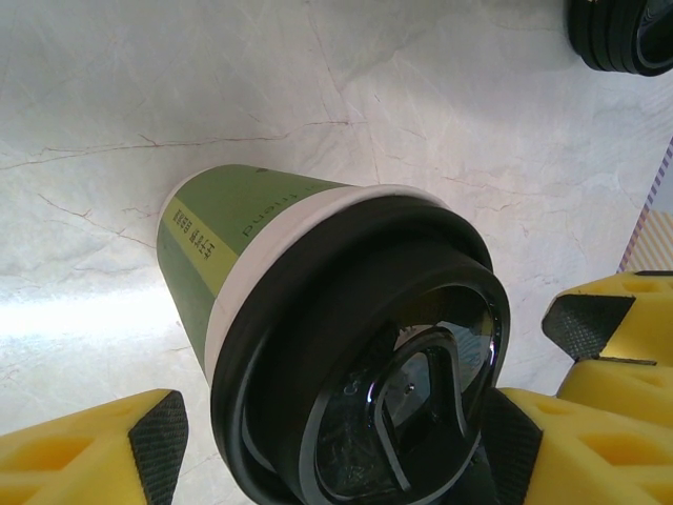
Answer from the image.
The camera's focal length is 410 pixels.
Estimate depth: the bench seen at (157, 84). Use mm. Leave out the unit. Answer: 159
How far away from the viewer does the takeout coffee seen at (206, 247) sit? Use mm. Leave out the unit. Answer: 115
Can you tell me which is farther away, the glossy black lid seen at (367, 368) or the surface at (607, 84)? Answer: surface at (607, 84)
